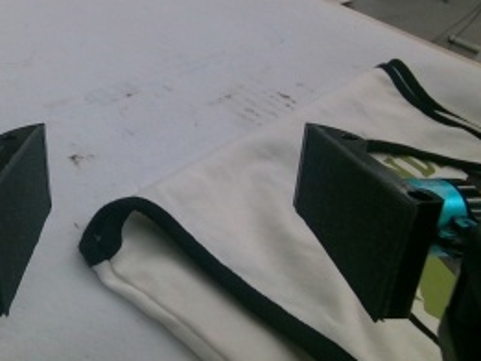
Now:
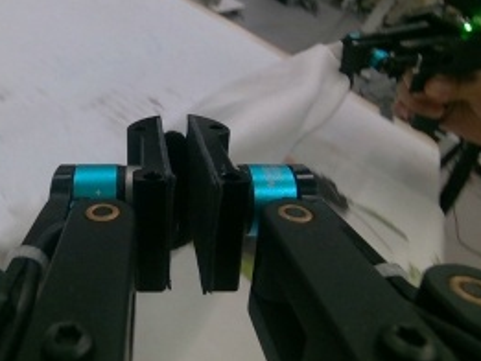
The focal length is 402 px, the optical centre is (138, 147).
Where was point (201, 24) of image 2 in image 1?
[324, 15]
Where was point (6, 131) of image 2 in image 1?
[137, 128]
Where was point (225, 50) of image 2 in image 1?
[355, 40]
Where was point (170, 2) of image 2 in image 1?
out of view
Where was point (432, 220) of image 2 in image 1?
out of view
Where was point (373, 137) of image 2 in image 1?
out of view
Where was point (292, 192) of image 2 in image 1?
on the gripper
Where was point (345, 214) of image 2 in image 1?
out of view
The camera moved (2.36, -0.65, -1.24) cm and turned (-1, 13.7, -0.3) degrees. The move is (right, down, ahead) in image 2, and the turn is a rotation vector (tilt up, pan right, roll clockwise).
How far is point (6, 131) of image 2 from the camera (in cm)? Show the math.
Same point in image 1: (137, 128)
Lens distortion: small
With the camera's turn undone = (137, 128) rotated by (1, -13.7, 0.3) degrees = (39, 120)
Shift in x = 39 - 6 = 33 px
Pixels from centre = 39 - 138 = -99 px
Depth = (focal length · move right - pixels from centre · move ahead) / shift = (402 · 2.36 - (-99) · (-1.24)) / 33 = (948.72 - 122.76) / 33 = 825.96 / 33 = 25.0 cm
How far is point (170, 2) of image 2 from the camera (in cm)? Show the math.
Same point in image 1: out of view, so can't triangulate
Depth ≈ 60.1 cm
